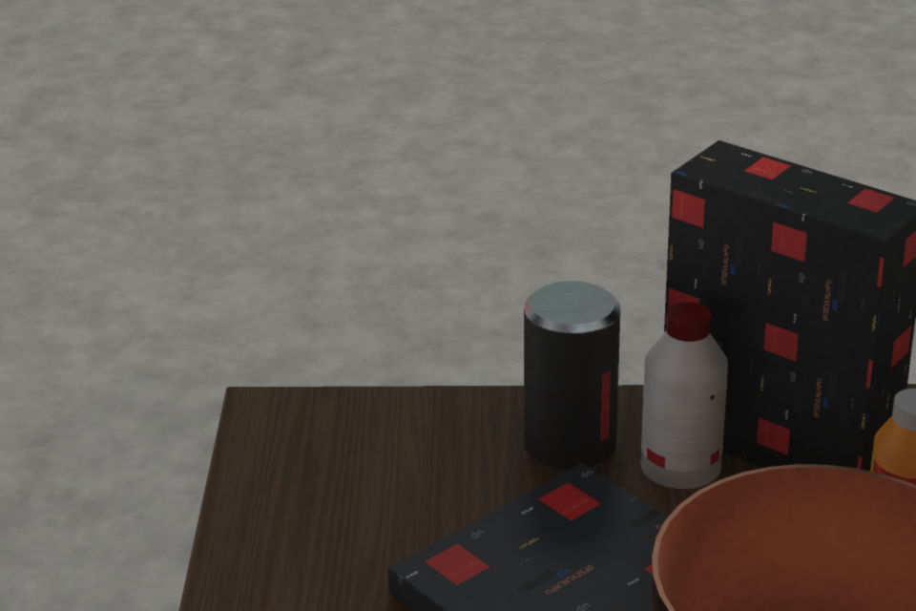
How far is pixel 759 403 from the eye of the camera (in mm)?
1352

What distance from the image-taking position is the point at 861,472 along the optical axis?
3.864 ft

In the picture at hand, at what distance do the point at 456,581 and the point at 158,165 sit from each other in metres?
2.498

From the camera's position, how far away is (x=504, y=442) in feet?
4.623

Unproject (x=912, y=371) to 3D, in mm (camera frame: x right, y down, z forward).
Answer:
(697, 102, 3001)

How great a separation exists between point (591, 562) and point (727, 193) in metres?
0.259

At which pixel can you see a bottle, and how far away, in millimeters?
[684, 401], 1320 millimeters

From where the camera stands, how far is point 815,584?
1.226 metres

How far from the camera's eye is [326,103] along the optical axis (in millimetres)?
3855

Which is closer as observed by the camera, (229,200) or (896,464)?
(896,464)

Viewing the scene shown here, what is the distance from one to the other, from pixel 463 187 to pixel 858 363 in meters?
2.287

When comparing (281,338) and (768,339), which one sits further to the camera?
(281,338)

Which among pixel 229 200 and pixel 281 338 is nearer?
pixel 281 338

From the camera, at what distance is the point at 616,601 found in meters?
1.222

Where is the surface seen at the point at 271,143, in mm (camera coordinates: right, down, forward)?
(-353, -306, 3709)

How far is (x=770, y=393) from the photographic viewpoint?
1.343 meters

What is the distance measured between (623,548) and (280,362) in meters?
1.830

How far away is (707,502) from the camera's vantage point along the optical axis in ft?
3.837

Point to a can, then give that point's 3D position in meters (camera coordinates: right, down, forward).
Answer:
(571, 374), at (0.077, 0.047, 1.329)
